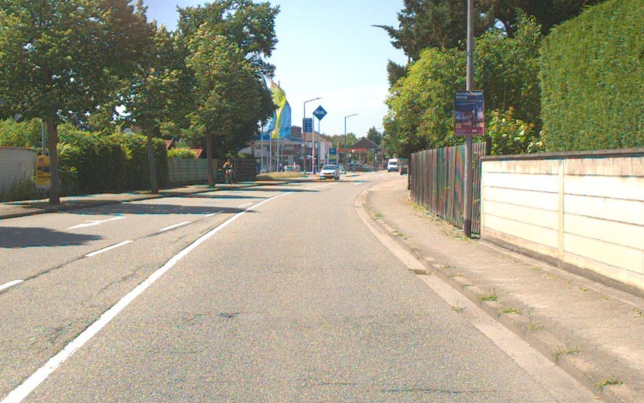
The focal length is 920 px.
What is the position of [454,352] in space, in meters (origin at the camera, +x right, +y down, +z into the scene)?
(1.10, 1.19, 7.73)

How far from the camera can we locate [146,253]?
15.5 m

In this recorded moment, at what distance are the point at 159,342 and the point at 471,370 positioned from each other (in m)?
2.65

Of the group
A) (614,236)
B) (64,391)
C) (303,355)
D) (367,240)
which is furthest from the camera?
(367,240)

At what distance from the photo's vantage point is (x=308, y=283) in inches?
471

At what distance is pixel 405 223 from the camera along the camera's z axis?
2352cm

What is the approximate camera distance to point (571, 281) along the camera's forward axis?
11.3 m

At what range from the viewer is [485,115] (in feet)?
74.6

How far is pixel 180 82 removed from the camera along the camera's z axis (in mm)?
41499

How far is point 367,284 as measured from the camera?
12.1 m

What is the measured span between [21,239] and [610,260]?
11.2 metres

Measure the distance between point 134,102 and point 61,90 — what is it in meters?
13.7

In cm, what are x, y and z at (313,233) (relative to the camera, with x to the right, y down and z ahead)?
(-19, 69, 2066)

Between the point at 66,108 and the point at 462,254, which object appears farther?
the point at 66,108

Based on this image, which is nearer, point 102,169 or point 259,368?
point 259,368

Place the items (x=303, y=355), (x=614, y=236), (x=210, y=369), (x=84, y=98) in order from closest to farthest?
(x=210, y=369), (x=303, y=355), (x=614, y=236), (x=84, y=98)

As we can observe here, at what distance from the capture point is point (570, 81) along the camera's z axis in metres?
15.2

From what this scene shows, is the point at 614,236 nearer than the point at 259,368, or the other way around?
the point at 259,368

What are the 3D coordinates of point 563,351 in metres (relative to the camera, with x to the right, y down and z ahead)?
(1.92, 1.14, 7.39)

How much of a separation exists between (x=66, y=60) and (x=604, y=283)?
67.0ft

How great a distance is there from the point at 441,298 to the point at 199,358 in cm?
433

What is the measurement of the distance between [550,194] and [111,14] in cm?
1879

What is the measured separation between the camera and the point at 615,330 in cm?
822
